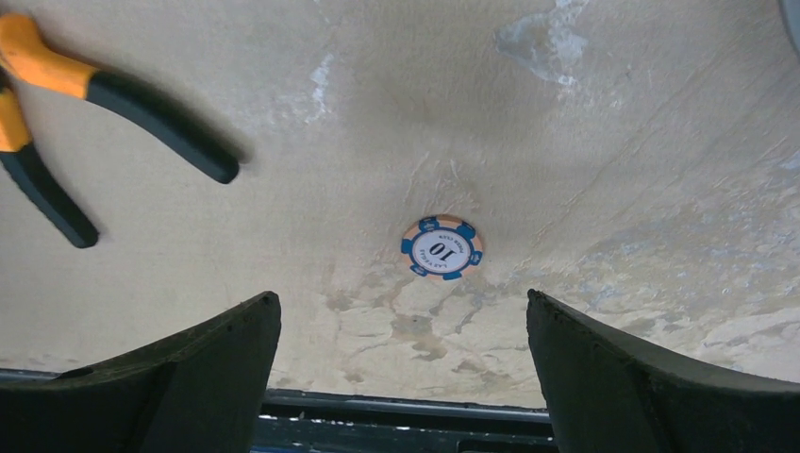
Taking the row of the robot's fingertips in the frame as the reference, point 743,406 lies below it.
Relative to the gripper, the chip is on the right.
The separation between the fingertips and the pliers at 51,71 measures 15 centimetres.
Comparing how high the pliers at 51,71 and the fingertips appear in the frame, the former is higher.
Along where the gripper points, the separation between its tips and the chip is 5 centimetres.
